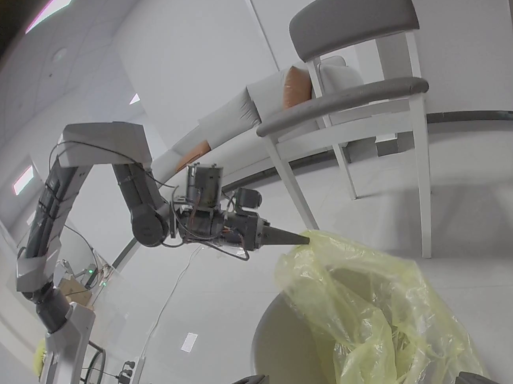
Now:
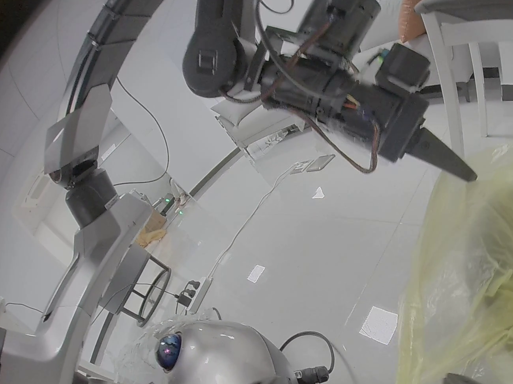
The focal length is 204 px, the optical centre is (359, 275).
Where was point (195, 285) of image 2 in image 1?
[131, 365]
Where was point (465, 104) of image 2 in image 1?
[347, 164]
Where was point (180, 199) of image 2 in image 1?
[103, 271]
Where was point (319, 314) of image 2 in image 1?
[229, 375]
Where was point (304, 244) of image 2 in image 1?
[215, 319]
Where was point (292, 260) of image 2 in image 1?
[207, 333]
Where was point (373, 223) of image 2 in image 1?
[264, 294]
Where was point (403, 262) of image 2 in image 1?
hidden
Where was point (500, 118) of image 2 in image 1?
[372, 176]
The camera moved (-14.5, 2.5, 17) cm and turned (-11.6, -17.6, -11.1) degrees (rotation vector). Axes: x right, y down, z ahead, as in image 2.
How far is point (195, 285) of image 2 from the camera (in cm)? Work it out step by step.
Same point in image 1: (131, 365)
Lens distortion: too large to triangulate
Estimated depth: about 73.4 cm
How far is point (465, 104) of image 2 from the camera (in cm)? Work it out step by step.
Same point in image 1: (347, 164)
Lens distortion: too large to triangulate
Estimated depth: about 81.9 cm
